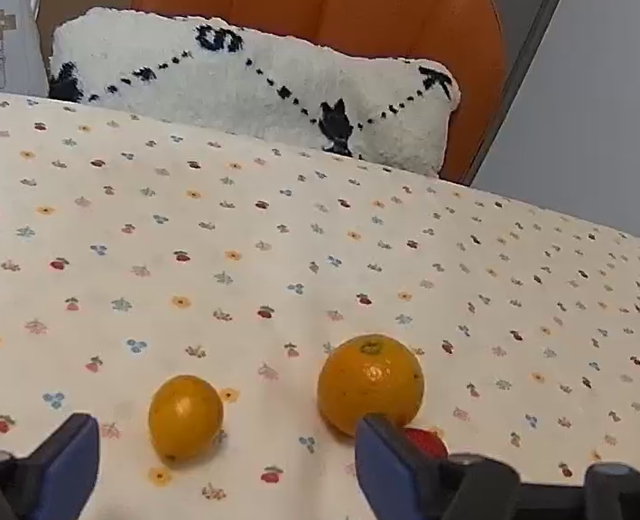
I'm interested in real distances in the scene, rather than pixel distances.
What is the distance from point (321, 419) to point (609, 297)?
0.875 feet

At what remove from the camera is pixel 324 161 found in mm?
429

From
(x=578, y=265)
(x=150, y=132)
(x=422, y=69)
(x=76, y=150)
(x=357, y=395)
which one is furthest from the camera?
(x=422, y=69)

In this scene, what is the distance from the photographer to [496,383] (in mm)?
305

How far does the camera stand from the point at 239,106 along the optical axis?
0.669m

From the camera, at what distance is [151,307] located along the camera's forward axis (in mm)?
263

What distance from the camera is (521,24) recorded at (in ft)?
6.068

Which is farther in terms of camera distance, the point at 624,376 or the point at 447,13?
the point at 447,13

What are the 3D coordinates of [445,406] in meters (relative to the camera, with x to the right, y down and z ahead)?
(0.054, 0.062, 0.279)

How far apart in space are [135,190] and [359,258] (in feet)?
0.394

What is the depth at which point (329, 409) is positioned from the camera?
0.778 feet

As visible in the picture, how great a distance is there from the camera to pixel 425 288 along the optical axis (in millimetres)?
346

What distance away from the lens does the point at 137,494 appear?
0.193 metres

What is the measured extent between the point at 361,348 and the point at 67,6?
5.251 feet

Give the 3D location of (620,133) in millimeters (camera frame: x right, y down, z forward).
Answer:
(742, -306, 1509)

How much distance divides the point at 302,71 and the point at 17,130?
43.5 centimetres

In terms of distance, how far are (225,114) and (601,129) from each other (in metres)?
1.244

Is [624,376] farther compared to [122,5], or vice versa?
[122,5]

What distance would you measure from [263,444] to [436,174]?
63.3 cm

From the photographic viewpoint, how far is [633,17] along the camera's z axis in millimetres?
1492

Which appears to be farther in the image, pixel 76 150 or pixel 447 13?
pixel 447 13

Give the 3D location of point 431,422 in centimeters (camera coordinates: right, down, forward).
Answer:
(4.6, 6.6, 26.8)

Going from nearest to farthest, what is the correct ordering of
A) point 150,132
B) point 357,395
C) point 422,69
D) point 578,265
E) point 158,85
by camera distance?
point 357,395, point 150,132, point 578,265, point 158,85, point 422,69
